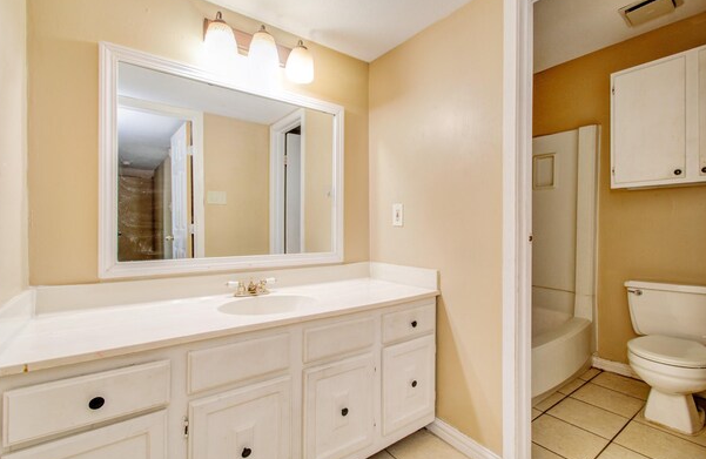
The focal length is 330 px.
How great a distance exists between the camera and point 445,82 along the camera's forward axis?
5.54 feet

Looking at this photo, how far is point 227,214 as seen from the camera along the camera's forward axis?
5.50 ft

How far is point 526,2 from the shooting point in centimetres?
138

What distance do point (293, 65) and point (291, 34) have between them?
21 cm

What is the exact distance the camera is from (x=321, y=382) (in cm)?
132

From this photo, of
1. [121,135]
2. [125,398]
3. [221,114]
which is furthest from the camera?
[221,114]

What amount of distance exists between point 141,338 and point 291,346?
0.48 m

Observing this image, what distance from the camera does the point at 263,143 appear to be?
1.79 m

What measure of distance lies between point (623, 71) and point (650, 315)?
5.12 ft

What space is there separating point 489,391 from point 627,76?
213 centimetres

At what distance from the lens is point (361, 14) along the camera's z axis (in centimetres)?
167

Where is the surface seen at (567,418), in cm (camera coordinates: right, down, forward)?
(120, 106, 185)

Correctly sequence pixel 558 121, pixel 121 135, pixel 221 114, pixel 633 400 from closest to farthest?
pixel 121 135, pixel 221 114, pixel 633 400, pixel 558 121

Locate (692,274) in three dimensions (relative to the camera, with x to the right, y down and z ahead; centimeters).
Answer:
(205, 27, 199)

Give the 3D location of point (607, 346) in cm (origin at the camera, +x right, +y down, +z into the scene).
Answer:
(183, 84, 237)

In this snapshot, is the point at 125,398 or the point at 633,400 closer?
the point at 125,398

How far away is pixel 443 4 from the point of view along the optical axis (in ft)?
5.20

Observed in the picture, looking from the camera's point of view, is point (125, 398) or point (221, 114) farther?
point (221, 114)

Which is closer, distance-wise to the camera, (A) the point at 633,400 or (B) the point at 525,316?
(B) the point at 525,316

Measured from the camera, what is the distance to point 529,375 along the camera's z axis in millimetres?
1430

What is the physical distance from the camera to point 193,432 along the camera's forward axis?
1056 mm

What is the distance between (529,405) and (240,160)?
176cm

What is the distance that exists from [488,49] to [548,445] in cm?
192
